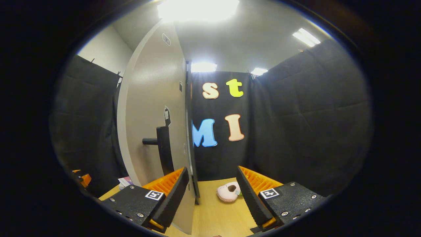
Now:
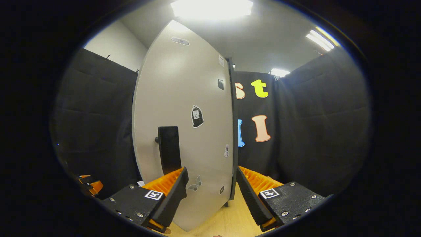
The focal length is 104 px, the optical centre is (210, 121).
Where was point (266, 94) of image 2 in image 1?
[241, 93]
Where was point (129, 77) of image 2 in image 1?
[111, 80]
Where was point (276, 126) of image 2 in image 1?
[250, 125]
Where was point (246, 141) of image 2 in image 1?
[219, 140]
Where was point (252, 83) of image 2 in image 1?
[227, 83]
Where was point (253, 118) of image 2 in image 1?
[226, 117]
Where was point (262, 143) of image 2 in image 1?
[236, 142]
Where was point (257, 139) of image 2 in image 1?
[230, 138]
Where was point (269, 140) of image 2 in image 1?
[243, 139]
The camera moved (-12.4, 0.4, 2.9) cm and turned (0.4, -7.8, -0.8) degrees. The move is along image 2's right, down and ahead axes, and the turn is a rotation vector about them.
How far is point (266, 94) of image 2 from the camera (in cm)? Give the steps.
Match in image 1: (241, 93)
Lens distortion: too large to triangulate
Depth by eye ~ 98.7 cm
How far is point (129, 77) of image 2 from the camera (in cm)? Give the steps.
Match in image 1: (111, 80)
Lens distortion: too large to triangulate
Depth by eye ~ 87.4 cm
